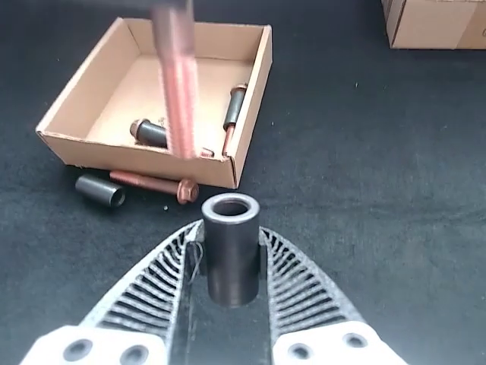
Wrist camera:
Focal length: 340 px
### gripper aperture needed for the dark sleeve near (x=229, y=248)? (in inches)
0.8

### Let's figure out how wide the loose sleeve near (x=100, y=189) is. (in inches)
0.7

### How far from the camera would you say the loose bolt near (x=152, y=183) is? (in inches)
10.5

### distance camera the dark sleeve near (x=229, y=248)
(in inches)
4.6

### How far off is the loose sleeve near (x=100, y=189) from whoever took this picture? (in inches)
10.2

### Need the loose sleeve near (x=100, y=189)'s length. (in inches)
1.5

